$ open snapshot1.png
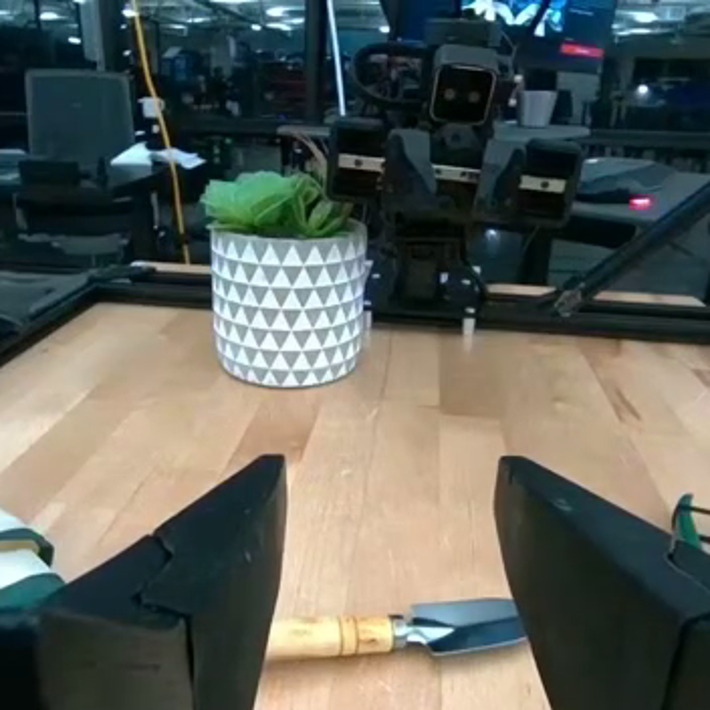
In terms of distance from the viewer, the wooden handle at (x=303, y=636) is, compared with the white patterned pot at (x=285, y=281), closer.
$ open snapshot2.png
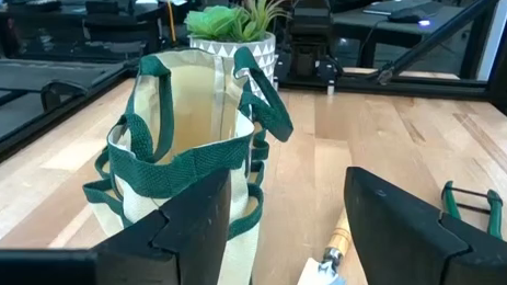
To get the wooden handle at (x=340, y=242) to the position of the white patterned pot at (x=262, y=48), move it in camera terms 0.07 m to the left, 0.22 m up and 0.20 m forward.
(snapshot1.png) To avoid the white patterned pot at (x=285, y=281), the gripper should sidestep right.
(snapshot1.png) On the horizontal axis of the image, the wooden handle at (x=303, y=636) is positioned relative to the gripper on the left.
